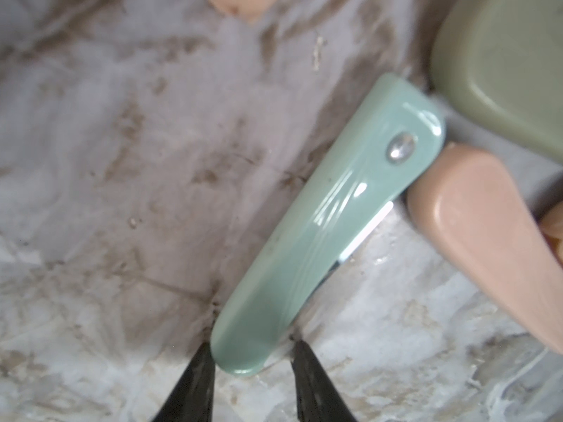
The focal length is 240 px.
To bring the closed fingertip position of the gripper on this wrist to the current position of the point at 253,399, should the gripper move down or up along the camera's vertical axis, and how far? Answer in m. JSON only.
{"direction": "down", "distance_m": 0.028}

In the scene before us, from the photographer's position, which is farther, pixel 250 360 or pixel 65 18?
pixel 250 360

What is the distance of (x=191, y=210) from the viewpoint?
0.067 m

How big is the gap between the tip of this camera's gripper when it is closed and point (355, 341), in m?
0.041

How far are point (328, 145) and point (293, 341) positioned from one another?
71 mm

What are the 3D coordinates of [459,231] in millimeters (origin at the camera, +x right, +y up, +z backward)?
(47, -5, -70)

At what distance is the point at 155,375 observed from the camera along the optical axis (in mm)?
92

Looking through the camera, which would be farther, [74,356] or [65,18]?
[74,356]

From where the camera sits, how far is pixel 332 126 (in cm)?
6.4

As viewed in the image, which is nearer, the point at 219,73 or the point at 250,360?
the point at 219,73

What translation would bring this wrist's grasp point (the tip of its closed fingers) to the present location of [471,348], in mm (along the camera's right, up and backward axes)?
(90, -1, -15)

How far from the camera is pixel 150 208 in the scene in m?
0.064

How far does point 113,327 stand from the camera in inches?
3.13

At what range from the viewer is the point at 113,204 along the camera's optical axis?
6.3cm

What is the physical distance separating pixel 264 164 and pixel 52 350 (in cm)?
10.5

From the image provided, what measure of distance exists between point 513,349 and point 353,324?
0.245 ft

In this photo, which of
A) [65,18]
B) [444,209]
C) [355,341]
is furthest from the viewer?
[355,341]

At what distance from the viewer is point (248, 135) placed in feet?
0.200

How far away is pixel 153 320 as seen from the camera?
0.265 ft

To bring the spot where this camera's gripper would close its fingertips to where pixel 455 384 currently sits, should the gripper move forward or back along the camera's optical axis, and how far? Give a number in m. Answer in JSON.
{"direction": "forward", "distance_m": 0.025}

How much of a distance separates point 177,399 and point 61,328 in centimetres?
5.4

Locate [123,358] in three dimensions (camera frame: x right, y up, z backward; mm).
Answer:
(-63, -55, -86)

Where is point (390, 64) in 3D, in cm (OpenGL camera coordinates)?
(2.5, 3.2, -6.0)

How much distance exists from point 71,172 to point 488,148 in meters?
0.114

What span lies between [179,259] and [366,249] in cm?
6.0

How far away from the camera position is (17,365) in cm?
8.1

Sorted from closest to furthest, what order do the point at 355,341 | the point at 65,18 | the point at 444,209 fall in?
the point at 65,18, the point at 444,209, the point at 355,341
